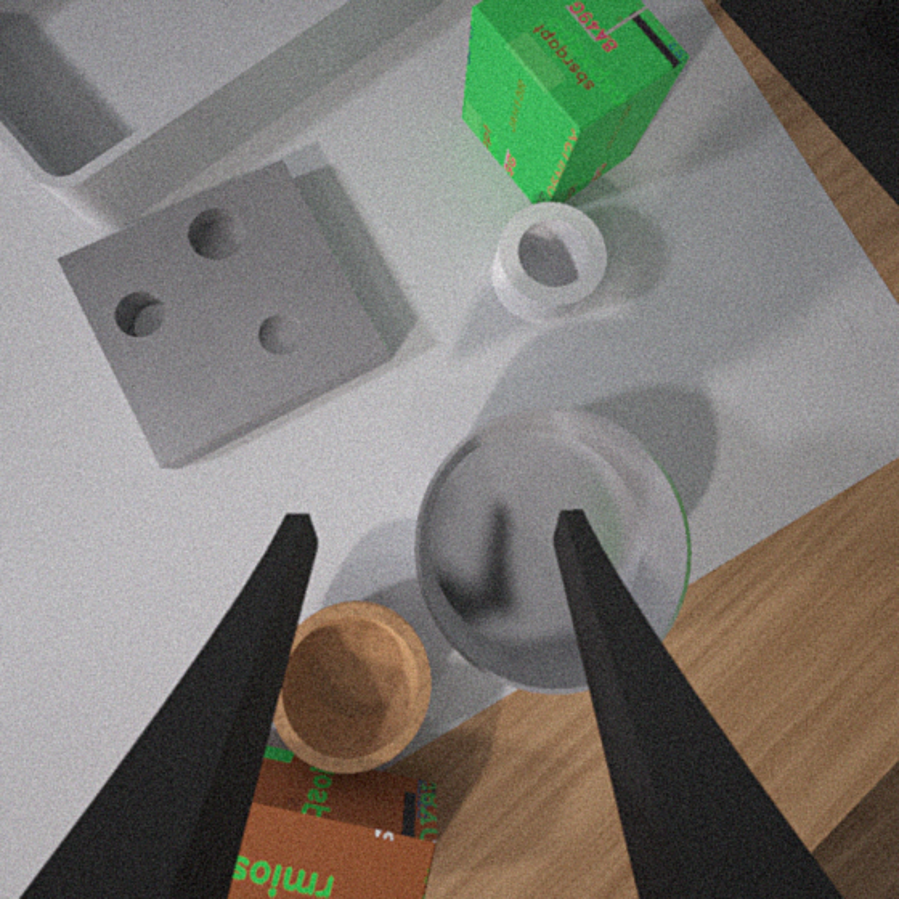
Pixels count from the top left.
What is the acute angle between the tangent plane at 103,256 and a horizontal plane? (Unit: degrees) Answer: 0
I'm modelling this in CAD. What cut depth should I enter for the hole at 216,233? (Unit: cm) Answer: 0.8
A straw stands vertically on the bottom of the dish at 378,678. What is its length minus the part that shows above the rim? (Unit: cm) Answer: 1.6
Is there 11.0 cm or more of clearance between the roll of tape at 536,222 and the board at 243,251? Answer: no
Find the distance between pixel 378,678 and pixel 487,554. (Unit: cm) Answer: 6.9
